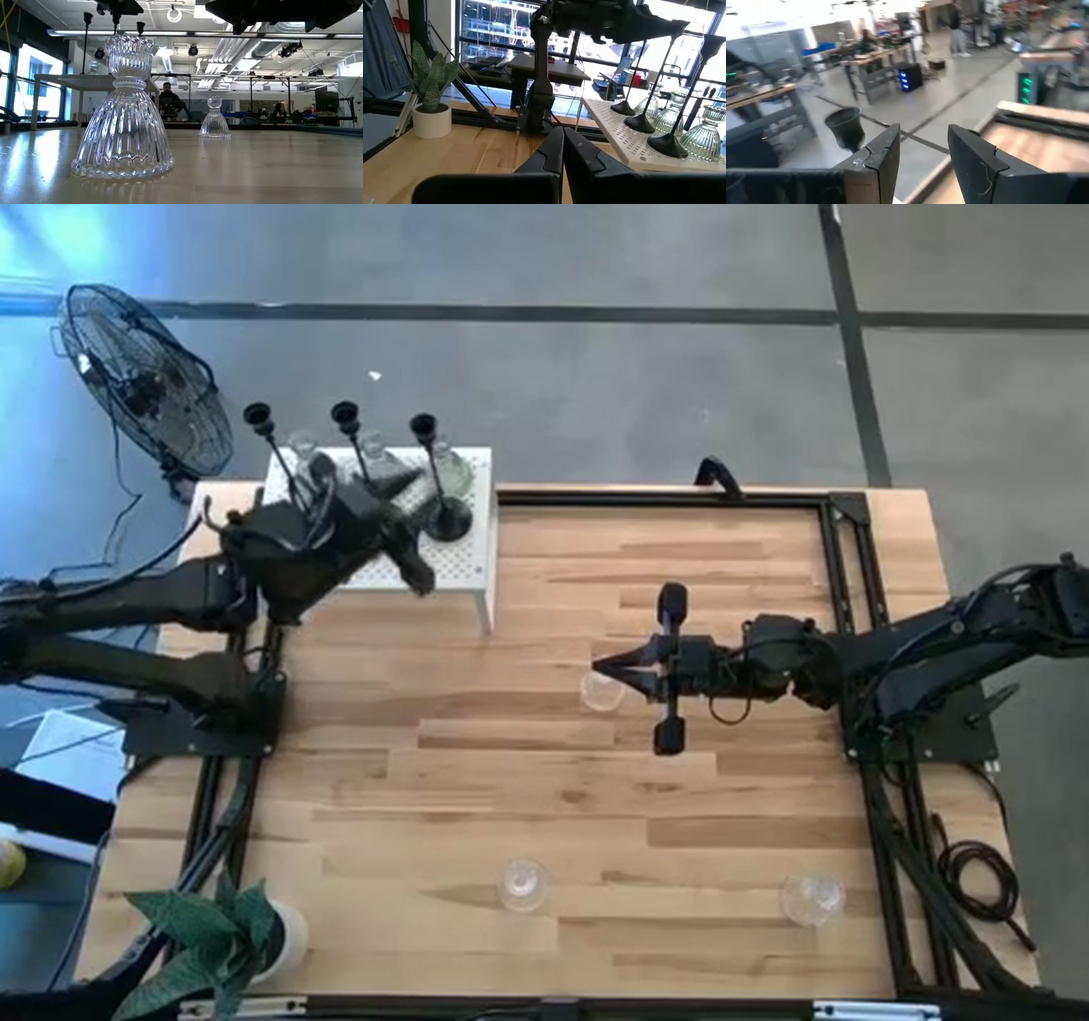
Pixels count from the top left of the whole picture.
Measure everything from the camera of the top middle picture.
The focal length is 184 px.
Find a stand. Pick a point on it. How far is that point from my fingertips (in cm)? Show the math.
Where the fingertips would meet: at (566, 133), depth ~ 10.9 cm
Stand: at (706, 136), depth ~ 34.0 cm
Ahead = object depth - fingertip depth = 34.0 - 10.9 = 23.1 cm
Right of the fingertips ~ 28.5 cm
Down from the fingertips ~ 4.5 cm
Straight-line distance = sqrt(ahead**2 + right**2 + down**2) = sqrt(23.1**2 + 28.5**2 + 4.5**2) = 37.0 cm
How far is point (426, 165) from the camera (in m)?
0.404
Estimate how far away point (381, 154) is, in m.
0.413
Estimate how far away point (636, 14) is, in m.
0.266
